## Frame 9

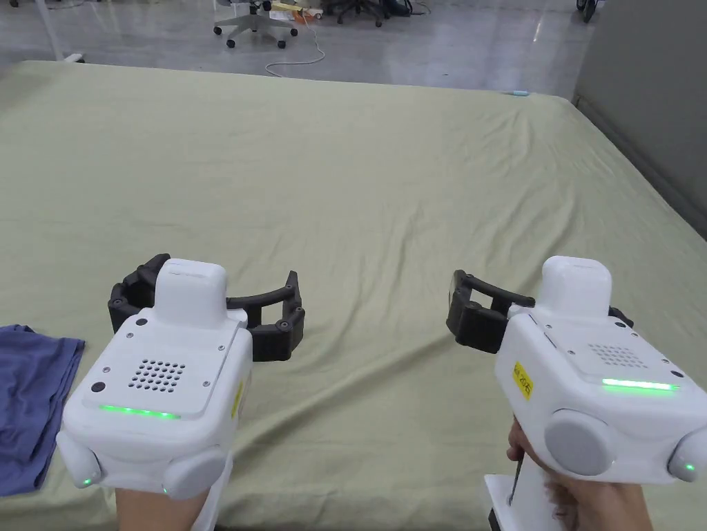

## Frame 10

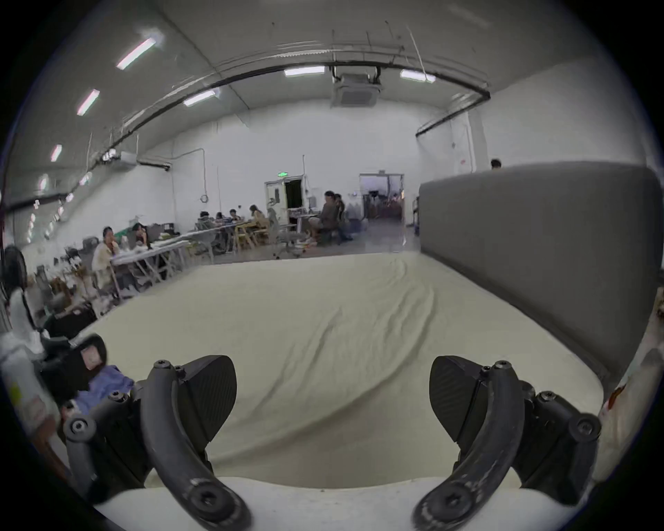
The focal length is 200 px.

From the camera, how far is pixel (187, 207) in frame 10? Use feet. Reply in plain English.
21.7 ft.

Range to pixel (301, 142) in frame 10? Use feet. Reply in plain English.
The camera is 20.7 ft from pixel (301, 142) in frame 10.

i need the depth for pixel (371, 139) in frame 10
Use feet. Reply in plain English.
Pixel (371, 139) in frame 10 sits about 20.8 ft away.

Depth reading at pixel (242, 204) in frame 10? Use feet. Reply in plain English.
The camera is 22.3 ft from pixel (242, 204) in frame 10.

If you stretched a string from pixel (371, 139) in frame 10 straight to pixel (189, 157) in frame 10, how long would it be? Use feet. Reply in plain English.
24.5 ft or so.

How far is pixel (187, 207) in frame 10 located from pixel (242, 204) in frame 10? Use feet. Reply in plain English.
Best guess: 8.7 ft.

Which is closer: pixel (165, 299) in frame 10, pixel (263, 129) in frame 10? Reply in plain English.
Looks like pixel (165, 299) in frame 10.

